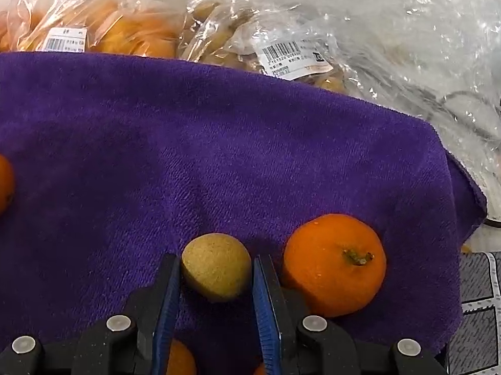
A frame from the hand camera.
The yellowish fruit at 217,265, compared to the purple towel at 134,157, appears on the right side in the image.
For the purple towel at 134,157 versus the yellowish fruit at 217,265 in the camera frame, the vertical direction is up.
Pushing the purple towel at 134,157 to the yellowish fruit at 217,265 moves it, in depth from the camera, closer
